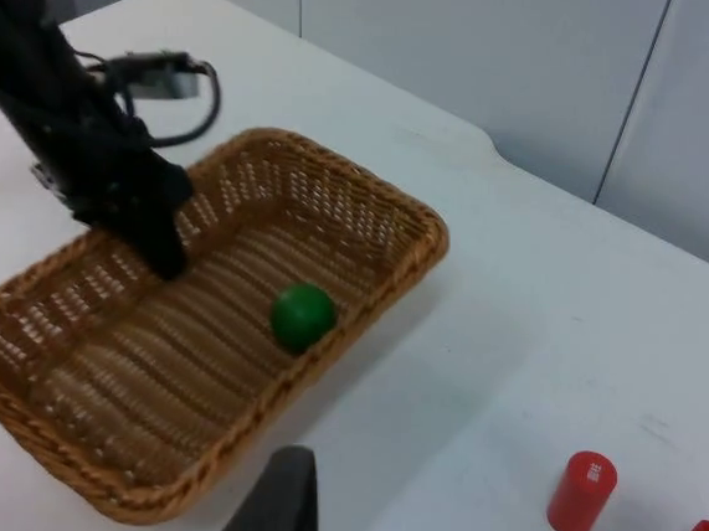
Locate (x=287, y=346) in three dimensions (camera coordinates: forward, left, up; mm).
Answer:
(550, 49, -60)

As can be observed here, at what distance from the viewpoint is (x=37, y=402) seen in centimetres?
51.6

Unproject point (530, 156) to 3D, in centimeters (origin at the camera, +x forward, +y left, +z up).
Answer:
(80.2, -18.5, 11.4)

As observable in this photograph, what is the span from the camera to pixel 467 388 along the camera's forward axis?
1.848ft

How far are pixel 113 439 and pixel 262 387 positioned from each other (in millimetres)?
105

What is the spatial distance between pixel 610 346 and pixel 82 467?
1.322 ft

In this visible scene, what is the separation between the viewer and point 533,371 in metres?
0.580

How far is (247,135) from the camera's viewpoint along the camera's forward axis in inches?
24.81

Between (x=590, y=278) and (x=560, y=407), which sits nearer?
(x=560, y=407)

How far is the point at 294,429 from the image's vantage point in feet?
1.728

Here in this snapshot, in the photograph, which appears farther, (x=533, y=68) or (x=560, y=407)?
(x=533, y=68)

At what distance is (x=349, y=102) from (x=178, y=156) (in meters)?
0.204

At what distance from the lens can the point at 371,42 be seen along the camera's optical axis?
34.01 inches

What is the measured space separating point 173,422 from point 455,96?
485 mm

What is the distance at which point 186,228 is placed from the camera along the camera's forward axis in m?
0.609

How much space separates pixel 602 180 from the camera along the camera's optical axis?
75.9 centimetres

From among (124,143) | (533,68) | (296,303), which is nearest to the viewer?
(124,143)

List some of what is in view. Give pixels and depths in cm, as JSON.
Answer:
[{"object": "red cylinder", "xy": [581, 493], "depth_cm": 44.5}, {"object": "basket", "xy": [364, 214], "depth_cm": 60.5}, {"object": "white counter", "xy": [476, 387], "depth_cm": 56.5}]
